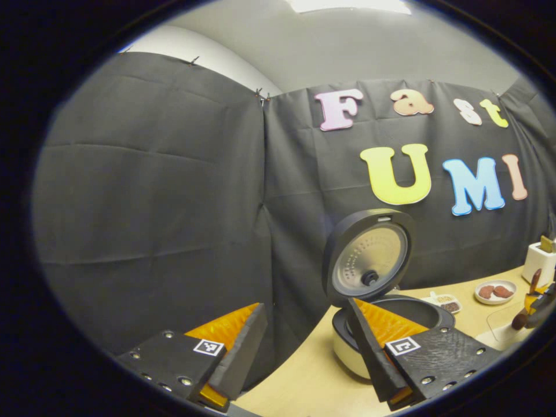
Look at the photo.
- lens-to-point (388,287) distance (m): 0.376
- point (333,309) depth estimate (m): 0.617
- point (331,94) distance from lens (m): 0.948
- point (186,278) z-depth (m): 0.584
